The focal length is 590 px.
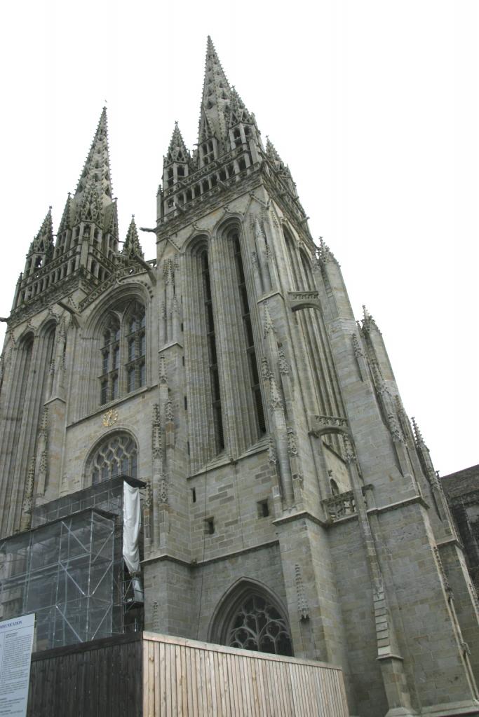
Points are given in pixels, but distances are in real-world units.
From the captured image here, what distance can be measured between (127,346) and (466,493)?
1845cm

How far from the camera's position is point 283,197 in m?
27.5

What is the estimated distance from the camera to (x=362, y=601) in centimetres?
1455

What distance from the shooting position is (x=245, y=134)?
2914 cm

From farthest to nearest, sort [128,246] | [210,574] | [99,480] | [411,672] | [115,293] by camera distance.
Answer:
[128,246]
[115,293]
[99,480]
[210,574]
[411,672]

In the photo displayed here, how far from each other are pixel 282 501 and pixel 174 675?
8004 millimetres

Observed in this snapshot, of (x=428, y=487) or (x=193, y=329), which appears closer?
(x=428, y=487)

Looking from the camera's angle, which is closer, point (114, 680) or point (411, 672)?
point (114, 680)

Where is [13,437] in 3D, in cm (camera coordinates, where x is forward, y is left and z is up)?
(2784, 1060, -370)

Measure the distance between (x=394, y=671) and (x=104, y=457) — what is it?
44.8ft

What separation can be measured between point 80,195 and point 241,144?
14901 mm

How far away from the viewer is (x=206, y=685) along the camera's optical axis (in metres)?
8.73

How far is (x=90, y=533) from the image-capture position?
1783 centimetres

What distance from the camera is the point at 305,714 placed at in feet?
34.4

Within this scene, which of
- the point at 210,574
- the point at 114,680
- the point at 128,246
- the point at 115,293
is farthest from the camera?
the point at 128,246

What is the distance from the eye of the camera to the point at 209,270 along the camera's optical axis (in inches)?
994

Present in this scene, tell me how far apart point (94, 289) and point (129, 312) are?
3.07 meters

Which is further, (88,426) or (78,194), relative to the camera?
(78,194)

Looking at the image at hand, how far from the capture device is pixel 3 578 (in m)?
20.0

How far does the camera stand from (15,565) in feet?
66.0

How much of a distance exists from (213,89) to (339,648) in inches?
1299

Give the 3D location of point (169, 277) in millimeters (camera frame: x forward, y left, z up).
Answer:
(25281, 2989, 3452)

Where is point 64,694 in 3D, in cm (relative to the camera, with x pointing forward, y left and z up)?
(862, 255, -489)
